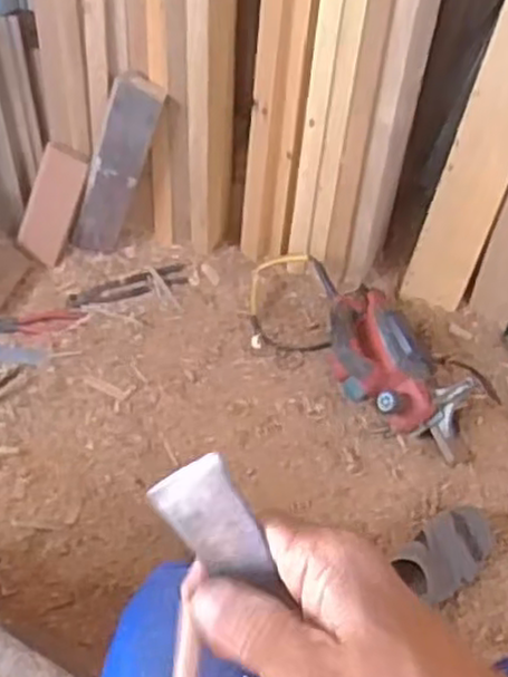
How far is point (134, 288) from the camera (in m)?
1.468
